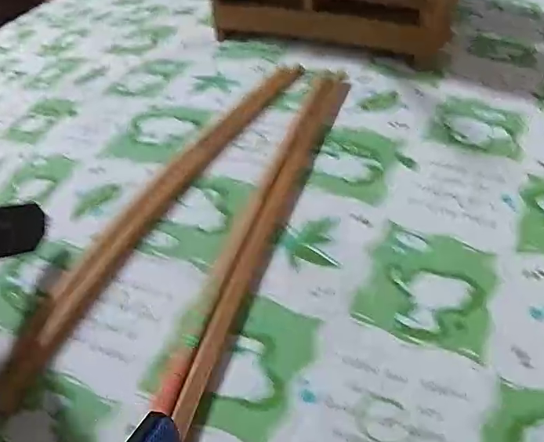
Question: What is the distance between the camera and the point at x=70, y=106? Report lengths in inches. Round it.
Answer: 11in

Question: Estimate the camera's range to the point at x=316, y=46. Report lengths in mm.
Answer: 273mm

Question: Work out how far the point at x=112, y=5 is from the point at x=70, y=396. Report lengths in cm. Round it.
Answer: 38cm

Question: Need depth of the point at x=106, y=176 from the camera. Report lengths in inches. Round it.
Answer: 8in

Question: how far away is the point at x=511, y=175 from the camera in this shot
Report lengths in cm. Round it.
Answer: 17cm

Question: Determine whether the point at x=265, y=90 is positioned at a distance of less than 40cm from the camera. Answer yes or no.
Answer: yes

